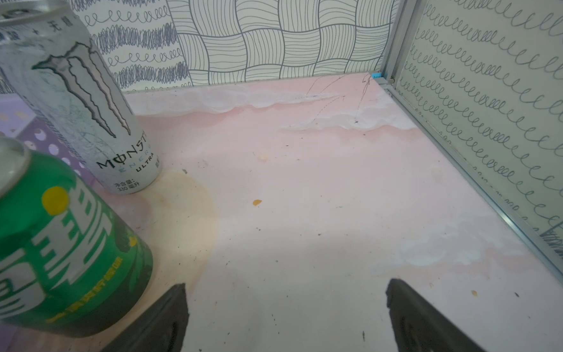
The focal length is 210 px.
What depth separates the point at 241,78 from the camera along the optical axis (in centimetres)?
41.4

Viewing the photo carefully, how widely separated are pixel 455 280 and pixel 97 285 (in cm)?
24.7

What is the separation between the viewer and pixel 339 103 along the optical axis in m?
0.333

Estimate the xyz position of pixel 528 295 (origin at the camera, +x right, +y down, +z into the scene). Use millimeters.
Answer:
(188, 85, 160)

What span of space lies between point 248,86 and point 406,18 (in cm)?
29.9

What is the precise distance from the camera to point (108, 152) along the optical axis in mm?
186

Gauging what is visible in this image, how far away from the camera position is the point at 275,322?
0.154 m

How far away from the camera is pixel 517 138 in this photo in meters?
0.248

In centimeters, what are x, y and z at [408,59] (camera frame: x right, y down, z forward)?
(24.5, -21.0, 40.3)

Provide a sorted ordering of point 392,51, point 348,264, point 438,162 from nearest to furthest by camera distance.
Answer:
point 348,264 < point 438,162 < point 392,51

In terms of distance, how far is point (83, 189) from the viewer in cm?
11.7

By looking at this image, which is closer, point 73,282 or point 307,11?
point 73,282

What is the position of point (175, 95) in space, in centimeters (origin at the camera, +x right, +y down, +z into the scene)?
(-17.4, -12.3, 35.3)

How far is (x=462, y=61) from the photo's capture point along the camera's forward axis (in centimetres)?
29.9

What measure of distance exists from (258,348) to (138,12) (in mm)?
428

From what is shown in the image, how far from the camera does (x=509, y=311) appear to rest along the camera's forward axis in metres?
0.155

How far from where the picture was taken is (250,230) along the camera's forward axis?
199 millimetres

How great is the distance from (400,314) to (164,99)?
1.281 feet

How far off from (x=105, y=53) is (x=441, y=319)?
49.7 cm

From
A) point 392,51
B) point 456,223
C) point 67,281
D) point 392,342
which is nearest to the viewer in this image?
point 67,281

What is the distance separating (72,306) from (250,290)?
10.2cm

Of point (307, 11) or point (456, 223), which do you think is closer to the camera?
point (456, 223)

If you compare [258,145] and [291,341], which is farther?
[258,145]
